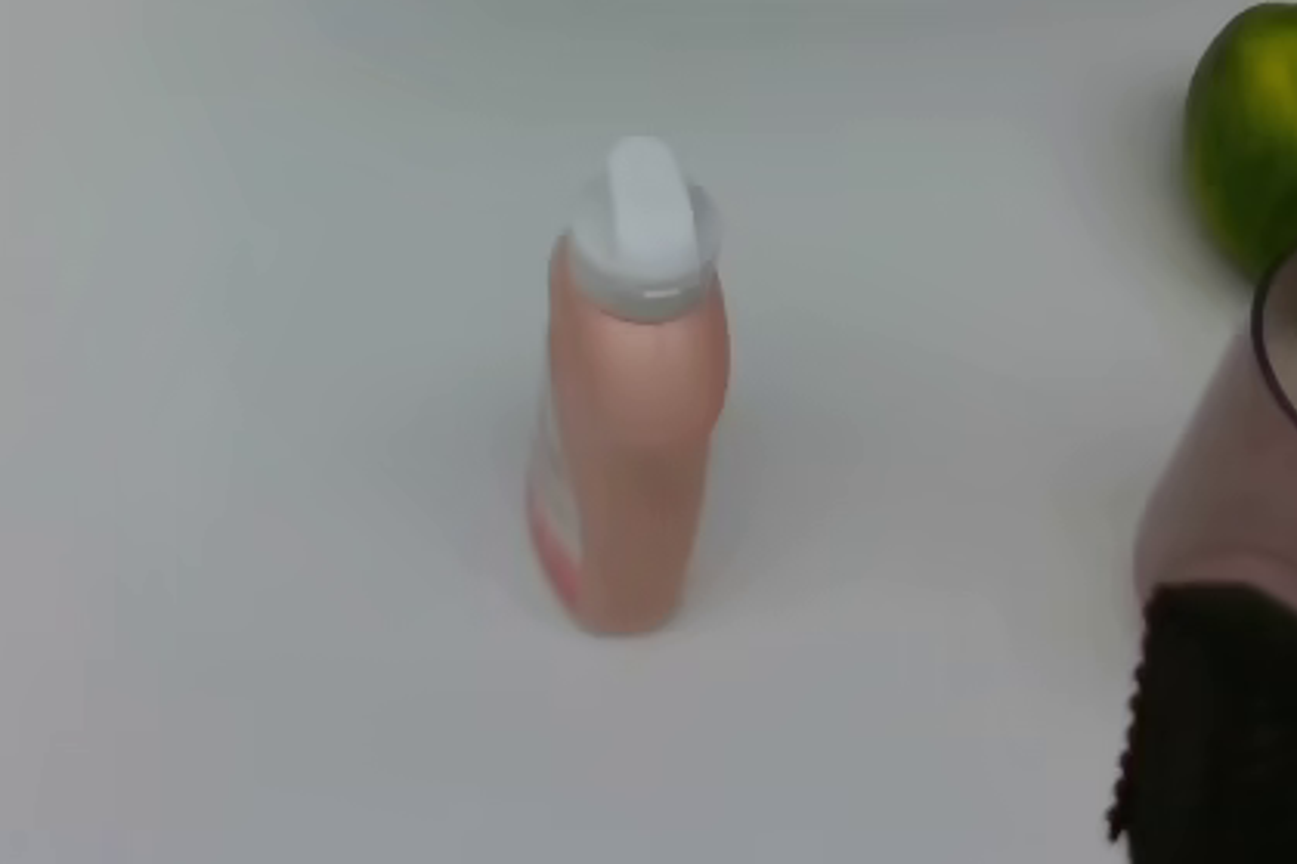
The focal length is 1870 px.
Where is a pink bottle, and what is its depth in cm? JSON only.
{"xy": [633, 401], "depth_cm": 34.1}
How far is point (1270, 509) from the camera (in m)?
0.34
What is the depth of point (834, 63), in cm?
51.1
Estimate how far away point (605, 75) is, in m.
0.51
